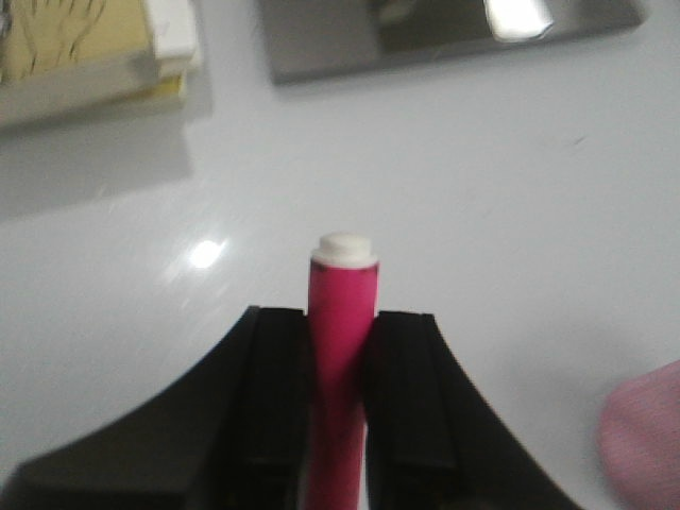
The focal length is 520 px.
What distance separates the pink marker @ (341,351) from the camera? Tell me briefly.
About 0.108 m from the camera.
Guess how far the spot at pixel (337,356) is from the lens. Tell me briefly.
Around 0.109 m.
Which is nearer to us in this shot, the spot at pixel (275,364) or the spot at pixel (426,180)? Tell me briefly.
Looks like the spot at pixel (275,364).
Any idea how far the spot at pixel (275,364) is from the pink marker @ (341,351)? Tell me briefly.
roughly 0.018 m
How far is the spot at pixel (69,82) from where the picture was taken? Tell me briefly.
Approximately 0.317 m.
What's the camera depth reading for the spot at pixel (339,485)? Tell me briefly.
About 0.118 m from the camera.
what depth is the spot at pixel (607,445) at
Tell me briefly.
Approximately 0.288 m.
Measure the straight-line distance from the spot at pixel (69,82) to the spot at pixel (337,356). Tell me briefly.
About 0.289 m.
